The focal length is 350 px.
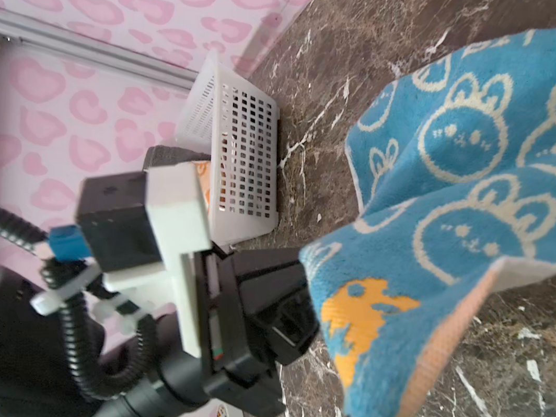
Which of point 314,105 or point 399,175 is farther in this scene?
point 314,105

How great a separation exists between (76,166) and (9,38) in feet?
0.67

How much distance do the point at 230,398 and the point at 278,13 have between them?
1.847ft

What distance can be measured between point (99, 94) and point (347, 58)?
548 mm

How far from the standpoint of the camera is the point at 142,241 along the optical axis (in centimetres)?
16.4

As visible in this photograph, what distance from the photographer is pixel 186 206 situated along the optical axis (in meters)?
0.16

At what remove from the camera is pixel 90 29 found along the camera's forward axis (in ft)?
2.37

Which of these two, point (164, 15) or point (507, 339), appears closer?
point (507, 339)

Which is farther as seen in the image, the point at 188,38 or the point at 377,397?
the point at 188,38

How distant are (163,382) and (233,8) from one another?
0.55 m

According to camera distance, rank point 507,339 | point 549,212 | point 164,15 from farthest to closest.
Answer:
point 164,15 > point 507,339 > point 549,212

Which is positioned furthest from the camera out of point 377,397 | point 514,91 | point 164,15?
point 164,15

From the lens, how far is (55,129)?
74.3 cm

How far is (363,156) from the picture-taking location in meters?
0.30

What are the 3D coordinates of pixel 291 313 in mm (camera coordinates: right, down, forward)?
(10, 62, 220)

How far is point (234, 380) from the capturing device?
0.18 meters

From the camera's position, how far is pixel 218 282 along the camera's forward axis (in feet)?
0.74

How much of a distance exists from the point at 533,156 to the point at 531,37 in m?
0.07

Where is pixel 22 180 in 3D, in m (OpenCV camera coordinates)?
(-0.411, -0.039, 0.717)

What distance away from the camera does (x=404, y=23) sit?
0.32 meters

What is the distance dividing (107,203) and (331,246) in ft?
0.29

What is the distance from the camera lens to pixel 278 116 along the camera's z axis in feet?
1.88

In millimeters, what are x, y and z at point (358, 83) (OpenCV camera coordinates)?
(89, -126, 379)
